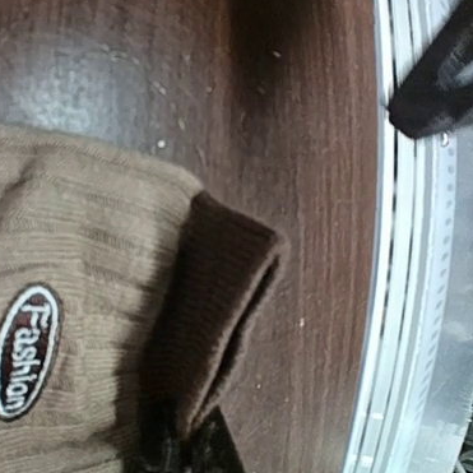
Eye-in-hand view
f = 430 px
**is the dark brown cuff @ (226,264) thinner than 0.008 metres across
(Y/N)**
N

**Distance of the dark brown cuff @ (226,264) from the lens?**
Approximately 8.2 centimetres.

